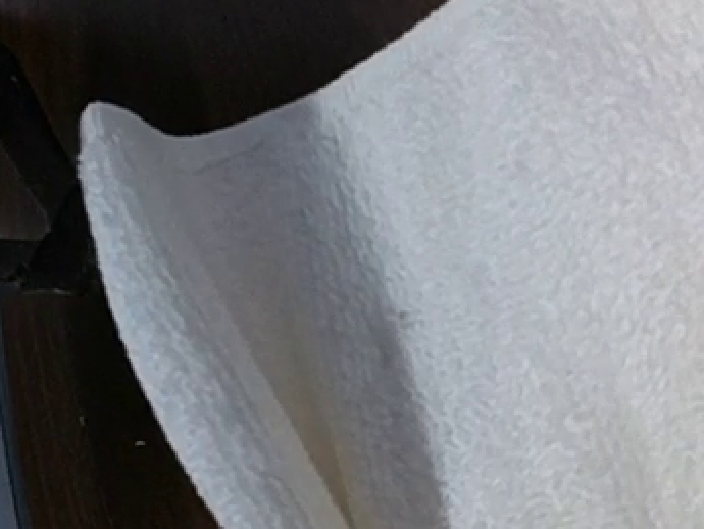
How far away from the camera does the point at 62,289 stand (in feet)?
0.446

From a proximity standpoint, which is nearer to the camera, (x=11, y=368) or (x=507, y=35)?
(x=507, y=35)

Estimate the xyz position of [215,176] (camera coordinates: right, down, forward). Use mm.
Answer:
(-23, -15, 115)

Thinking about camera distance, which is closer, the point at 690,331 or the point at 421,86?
the point at 690,331

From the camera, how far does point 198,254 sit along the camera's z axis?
0.107m

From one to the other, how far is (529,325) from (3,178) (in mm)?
234

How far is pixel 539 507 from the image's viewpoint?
0.085m

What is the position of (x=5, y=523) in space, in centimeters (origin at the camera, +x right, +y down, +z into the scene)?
(-13.3, 9.7, 22.8)

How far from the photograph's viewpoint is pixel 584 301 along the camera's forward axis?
85 millimetres

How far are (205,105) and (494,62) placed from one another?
3.09 inches

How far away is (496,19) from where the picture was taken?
0.330 ft

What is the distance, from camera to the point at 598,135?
3.42 inches

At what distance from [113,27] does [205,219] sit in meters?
0.124

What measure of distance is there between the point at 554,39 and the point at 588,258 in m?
0.032

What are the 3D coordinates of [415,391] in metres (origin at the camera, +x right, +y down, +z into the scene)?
(0.009, 0.018, 0.100)

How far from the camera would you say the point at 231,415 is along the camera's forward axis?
91 millimetres

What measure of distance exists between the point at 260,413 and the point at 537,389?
0.123ft

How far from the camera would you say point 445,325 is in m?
0.099

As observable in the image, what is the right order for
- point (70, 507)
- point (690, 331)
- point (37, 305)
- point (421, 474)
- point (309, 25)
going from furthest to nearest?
point (37, 305) > point (70, 507) > point (309, 25) > point (421, 474) > point (690, 331)

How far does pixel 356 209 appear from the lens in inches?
4.36

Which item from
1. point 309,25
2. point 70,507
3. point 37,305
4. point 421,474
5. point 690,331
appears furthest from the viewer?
point 37,305

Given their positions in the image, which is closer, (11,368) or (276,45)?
(276,45)

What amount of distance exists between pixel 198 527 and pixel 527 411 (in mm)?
81
